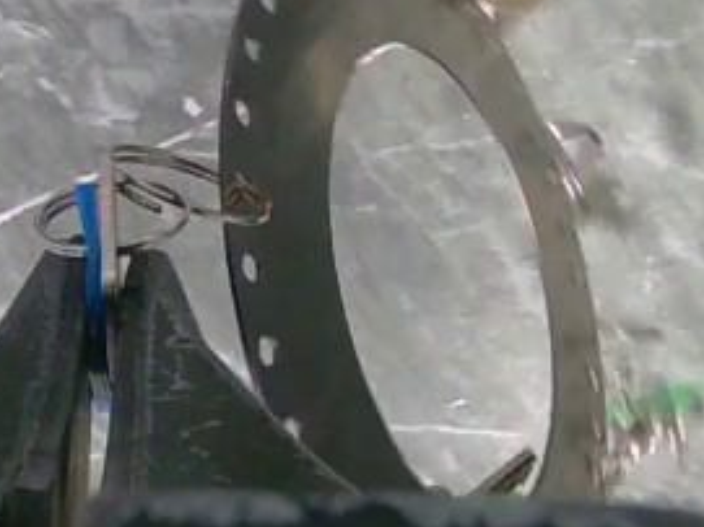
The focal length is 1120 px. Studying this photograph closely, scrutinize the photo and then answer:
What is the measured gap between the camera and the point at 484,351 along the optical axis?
0.405 m

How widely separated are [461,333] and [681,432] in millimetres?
75

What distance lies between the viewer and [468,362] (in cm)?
40.8

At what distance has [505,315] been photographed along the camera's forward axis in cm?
39.9

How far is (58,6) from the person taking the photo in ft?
1.375

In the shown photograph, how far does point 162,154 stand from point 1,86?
0.263ft

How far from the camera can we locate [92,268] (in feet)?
0.404

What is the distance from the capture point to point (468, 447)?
419 mm

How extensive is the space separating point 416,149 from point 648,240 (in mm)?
78

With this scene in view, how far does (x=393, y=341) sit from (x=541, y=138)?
93 mm

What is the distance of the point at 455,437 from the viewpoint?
1.378ft

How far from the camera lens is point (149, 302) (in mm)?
115

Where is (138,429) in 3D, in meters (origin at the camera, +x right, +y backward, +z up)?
(-0.016, -0.085, -0.012)

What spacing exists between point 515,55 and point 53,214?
19.8 cm

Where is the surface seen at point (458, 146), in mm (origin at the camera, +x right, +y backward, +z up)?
(34, -385, 40)

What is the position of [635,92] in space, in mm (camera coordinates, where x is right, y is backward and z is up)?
(86, -361, 54)

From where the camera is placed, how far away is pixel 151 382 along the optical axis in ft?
0.309
